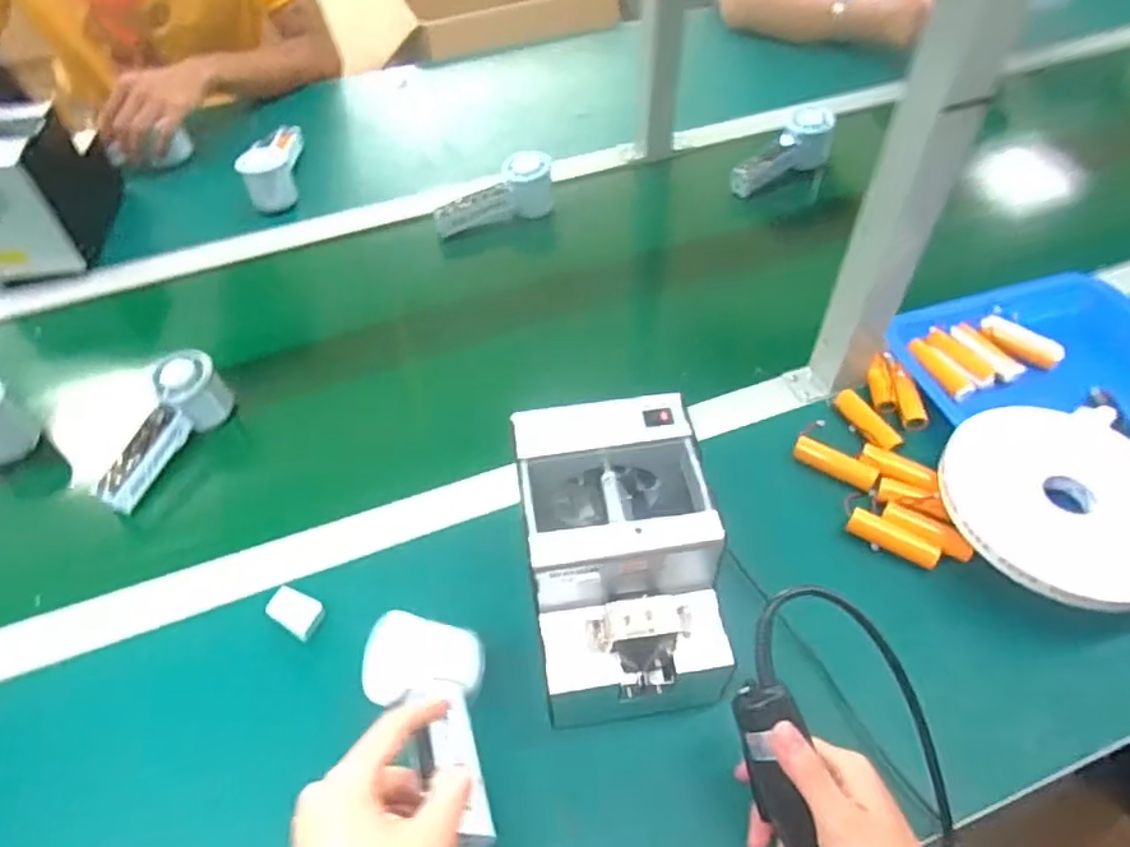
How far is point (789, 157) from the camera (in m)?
0.92
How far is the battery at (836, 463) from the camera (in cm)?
64.8
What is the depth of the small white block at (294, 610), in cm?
58.5
